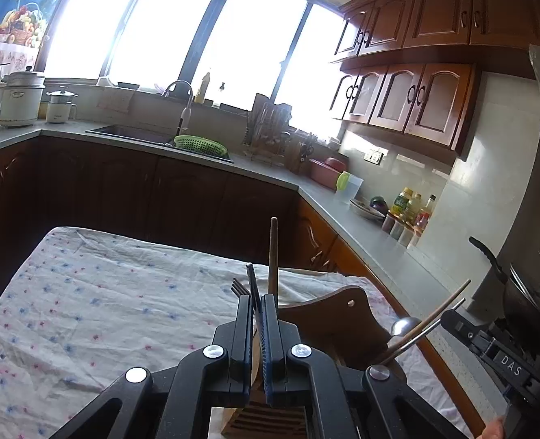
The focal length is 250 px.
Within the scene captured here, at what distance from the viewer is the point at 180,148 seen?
128.3 cm

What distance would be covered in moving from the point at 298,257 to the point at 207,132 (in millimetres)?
1085

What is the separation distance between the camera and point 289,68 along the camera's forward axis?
67.22 inches

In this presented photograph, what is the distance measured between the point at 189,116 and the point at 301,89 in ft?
3.037

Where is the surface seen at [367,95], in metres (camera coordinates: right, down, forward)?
(0.652, -0.835, 1.438)

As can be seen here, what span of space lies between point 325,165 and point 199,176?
3.065ft

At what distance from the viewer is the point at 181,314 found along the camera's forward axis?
360mm

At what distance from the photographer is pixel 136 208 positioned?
1.205 meters

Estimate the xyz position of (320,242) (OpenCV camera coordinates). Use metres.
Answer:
(0.214, 0.096, 1.045)

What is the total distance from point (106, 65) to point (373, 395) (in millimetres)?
2179

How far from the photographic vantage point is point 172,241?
4.348 ft

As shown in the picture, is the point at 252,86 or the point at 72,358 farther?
the point at 252,86

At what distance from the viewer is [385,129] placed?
127.1cm

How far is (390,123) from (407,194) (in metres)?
0.413

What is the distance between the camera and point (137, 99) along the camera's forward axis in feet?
4.766

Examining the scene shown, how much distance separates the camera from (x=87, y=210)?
112.6cm

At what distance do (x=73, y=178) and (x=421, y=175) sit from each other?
1.958m

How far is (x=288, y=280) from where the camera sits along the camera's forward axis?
547 millimetres

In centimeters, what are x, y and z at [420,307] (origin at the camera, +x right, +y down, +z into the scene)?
(41.0, 22.7, 55.8)

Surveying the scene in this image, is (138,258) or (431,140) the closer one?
(138,258)

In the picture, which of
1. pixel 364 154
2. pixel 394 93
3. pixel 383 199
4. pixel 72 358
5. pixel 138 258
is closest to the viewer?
pixel 72 358

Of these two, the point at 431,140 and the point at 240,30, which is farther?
the point at 240,30

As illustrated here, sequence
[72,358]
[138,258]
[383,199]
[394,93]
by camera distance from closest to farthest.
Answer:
[72,358] < [138,258] < [394,93] < [383,199]
